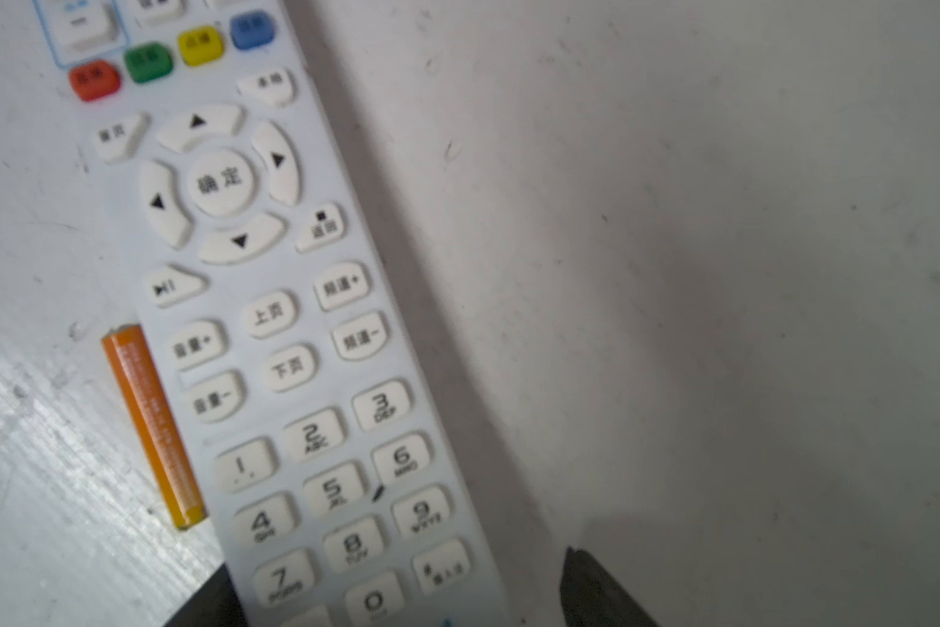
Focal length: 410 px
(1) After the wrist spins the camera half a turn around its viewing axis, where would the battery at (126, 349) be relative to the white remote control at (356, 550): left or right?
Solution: right
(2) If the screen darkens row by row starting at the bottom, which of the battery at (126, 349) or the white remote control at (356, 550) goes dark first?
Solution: the white remote control
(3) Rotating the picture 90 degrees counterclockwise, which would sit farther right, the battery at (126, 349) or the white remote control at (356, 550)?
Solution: the white remote control
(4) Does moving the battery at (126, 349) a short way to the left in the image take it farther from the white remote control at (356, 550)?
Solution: yes
